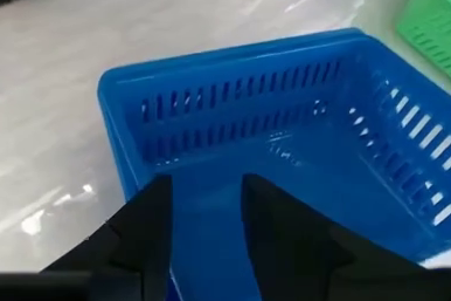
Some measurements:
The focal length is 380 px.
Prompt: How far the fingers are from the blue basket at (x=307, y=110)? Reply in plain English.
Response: The blue basket at (x=307, y=110) sits 4.9 in from the gripper's fingertips.

